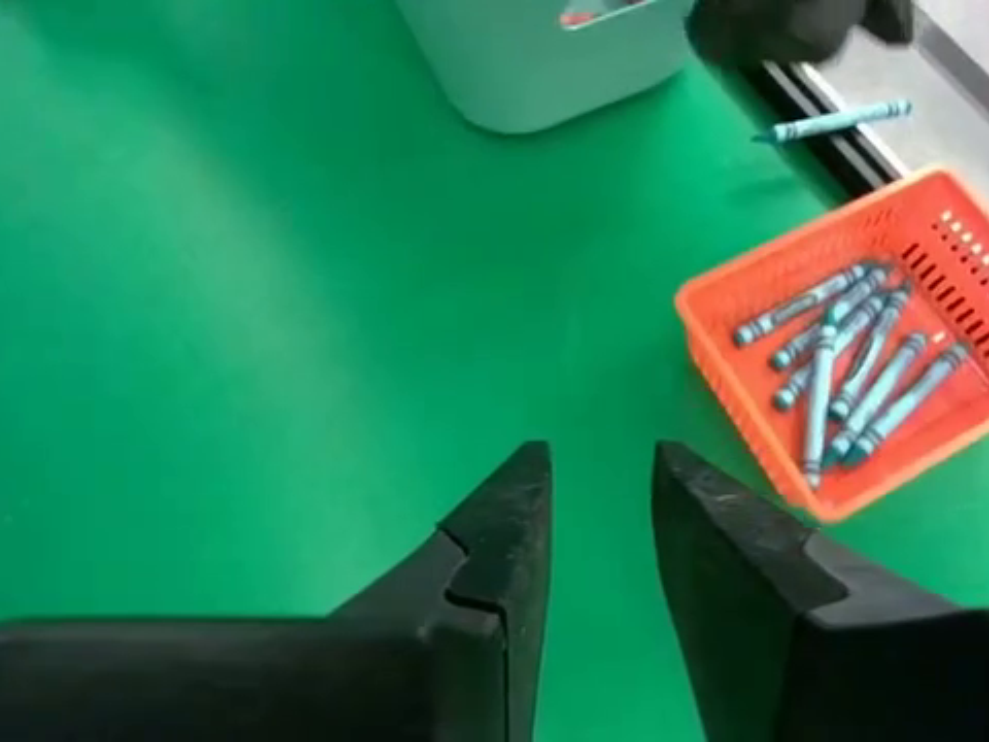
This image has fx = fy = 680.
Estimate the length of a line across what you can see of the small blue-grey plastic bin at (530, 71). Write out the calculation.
Real size ≈ 14.3 cm
Edges: (431, 66), (680, 66)
Apparent size = 680 − 431 = 249 px
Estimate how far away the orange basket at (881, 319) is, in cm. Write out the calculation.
Real size ≈ 11.4 cm
Edges: (821, 219), (960, 450)
Apparent size = √((960 − 821)² + (450 − 219)²) = 270 px
Distance from the camera = focal length × real size ÷ apparent size = 680 × 11.4 ÷ 270 = 28.7 cm
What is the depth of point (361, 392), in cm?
33.4
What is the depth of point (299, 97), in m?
0.407
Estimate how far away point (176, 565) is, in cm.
30.3
